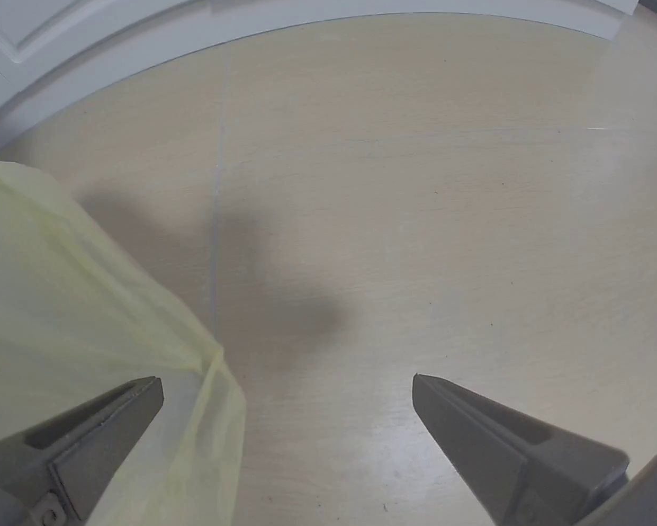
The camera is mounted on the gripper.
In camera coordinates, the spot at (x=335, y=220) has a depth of 9 inches.
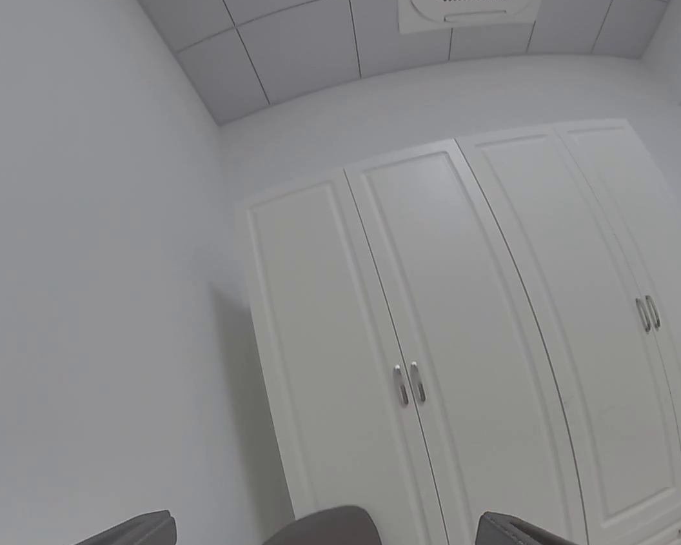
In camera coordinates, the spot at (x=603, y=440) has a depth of 28 inches.
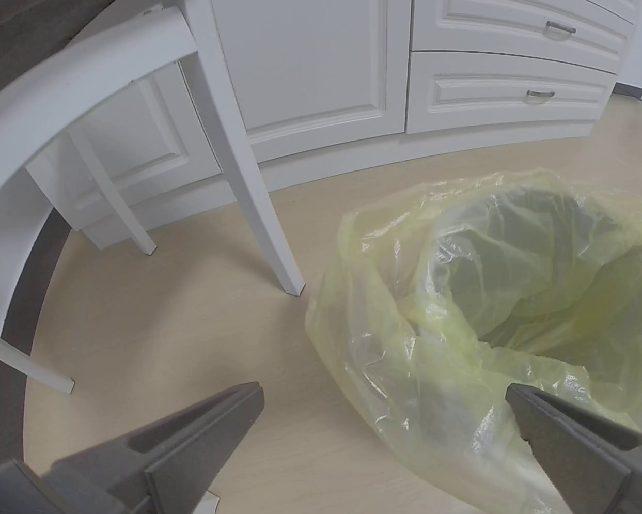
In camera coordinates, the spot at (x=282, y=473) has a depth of 11 inches.
